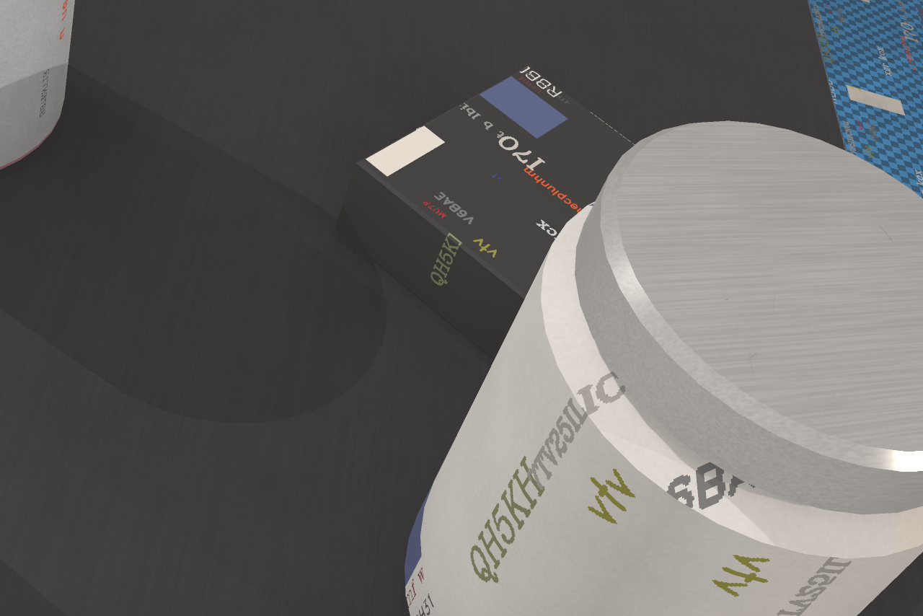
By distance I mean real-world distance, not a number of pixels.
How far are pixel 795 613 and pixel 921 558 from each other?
0.133 m

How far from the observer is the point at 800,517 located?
0.191m

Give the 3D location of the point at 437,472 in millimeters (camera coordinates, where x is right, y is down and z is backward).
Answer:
(-5, 37, -295)

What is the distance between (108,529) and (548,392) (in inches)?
4.16

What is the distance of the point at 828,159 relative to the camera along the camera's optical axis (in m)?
0.226

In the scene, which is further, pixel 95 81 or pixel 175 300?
pixel 95 81

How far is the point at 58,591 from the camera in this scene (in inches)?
9.81

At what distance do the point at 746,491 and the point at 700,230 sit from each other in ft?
0.134

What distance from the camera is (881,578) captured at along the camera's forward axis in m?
0.205

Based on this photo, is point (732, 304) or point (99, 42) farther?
point (99, 42)

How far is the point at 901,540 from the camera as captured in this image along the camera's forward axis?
0.648 feet

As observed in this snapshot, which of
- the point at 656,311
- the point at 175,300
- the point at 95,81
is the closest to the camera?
the point at 656,311

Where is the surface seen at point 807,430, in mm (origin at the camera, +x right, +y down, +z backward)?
(48, 17, -180)

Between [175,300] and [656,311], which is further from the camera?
[175,300]

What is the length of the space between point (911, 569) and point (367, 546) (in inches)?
5.39

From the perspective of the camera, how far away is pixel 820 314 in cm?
19.7

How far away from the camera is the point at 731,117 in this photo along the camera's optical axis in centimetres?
42.8

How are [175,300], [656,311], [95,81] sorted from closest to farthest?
[656,311] < [175,300] < [95,81]

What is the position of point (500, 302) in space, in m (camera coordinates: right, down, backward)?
(0.009, -0.001, -0.312)

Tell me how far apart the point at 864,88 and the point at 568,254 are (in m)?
2.307

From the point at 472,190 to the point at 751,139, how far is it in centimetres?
11.3

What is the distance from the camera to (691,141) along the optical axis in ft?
0.714

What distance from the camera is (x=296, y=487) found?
281 millimetres
